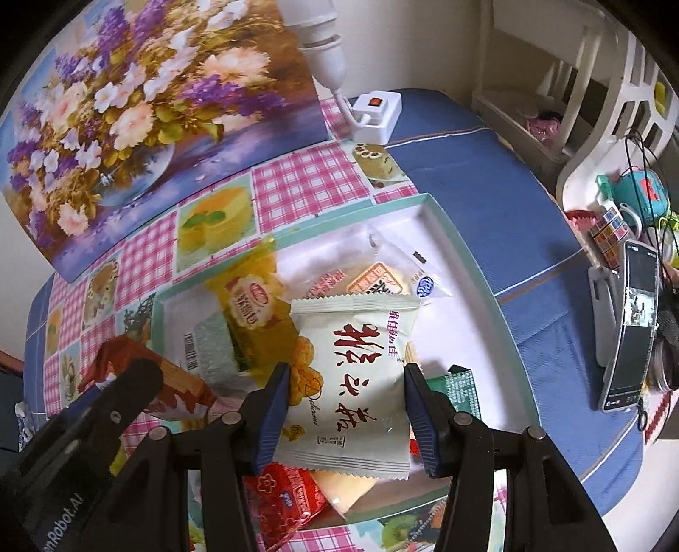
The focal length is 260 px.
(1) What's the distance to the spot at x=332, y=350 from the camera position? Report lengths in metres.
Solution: 0.112
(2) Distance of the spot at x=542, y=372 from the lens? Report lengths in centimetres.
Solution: 17.3
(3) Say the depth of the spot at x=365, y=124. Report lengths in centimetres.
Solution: 27.2
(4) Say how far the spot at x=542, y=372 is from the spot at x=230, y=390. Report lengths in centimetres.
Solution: 26.2
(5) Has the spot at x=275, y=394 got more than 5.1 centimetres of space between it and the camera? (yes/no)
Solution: yes
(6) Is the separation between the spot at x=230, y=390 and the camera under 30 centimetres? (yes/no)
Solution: yes
